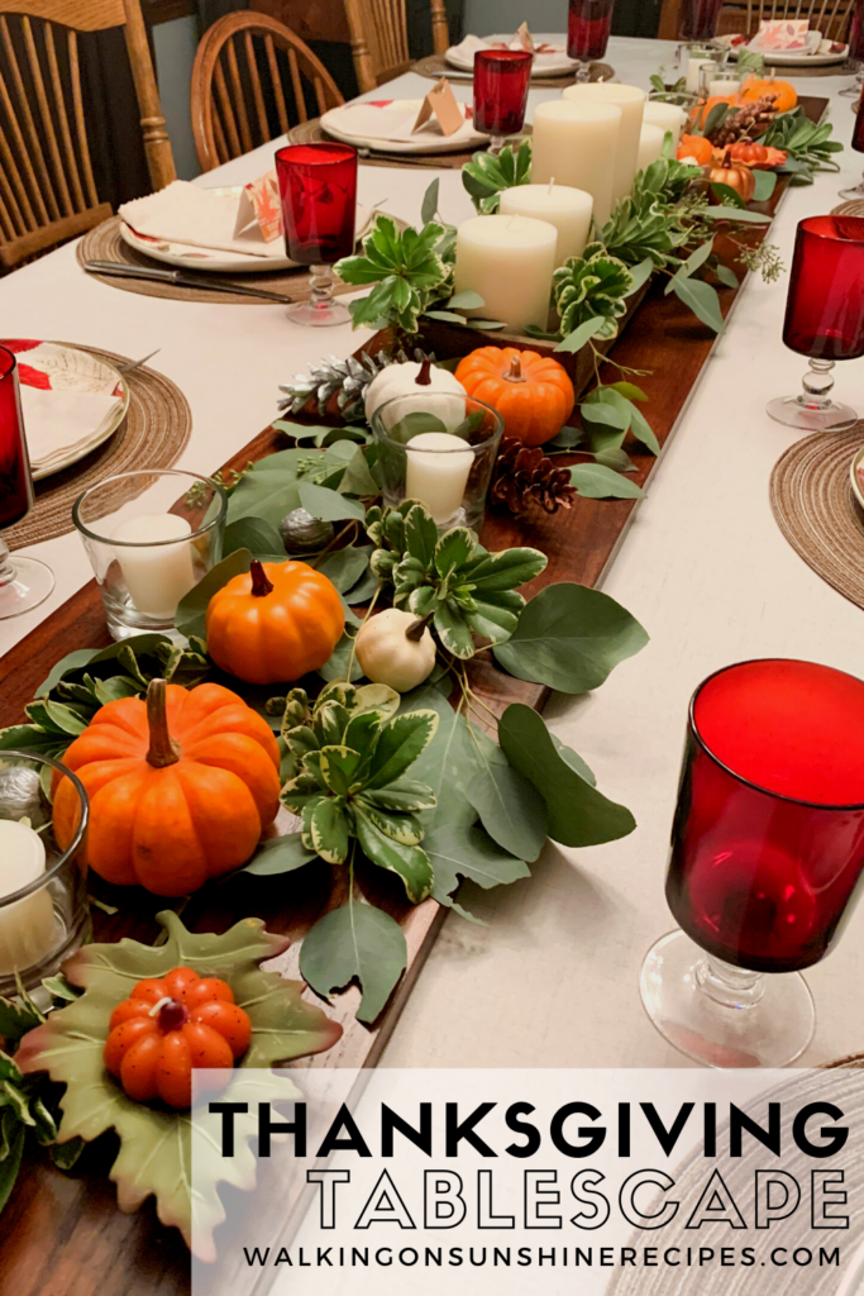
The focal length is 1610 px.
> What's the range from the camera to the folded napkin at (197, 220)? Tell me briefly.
It's 1.84m away.
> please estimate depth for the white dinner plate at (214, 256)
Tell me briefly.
The white dinner plate at (214, 256) sits about 1.79m away.
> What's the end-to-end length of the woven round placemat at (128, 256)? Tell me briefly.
Probably 0.31m.
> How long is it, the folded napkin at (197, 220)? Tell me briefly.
Best guess, 0.19m.
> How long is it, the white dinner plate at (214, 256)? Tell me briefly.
It's 0.26m long.
